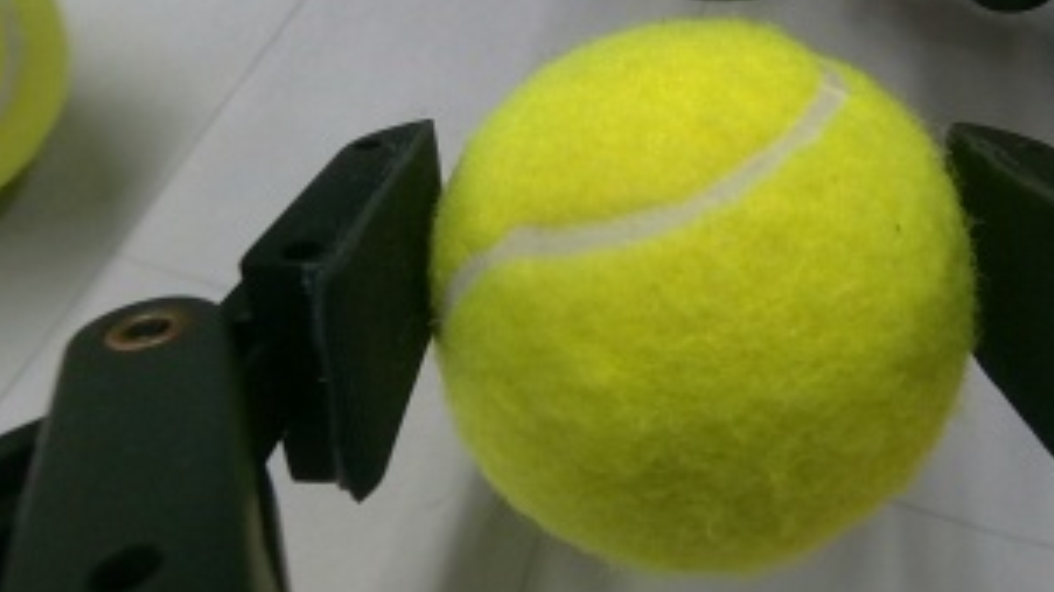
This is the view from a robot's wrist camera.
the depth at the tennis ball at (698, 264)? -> ~7.0 cm
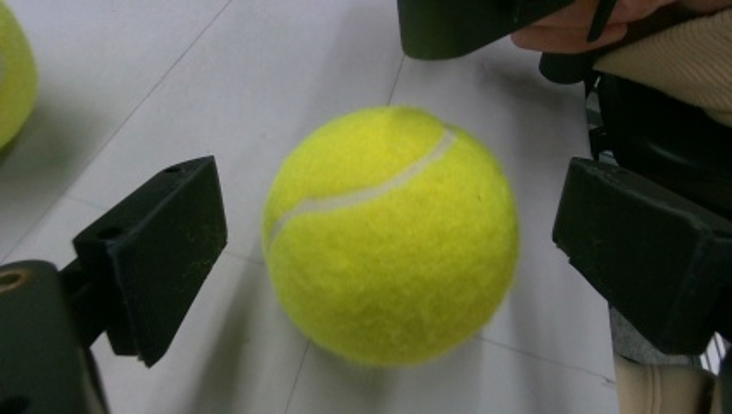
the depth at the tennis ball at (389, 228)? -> ~7.2 cm
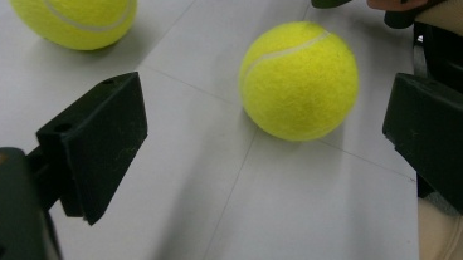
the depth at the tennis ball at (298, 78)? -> ~12.8 cm
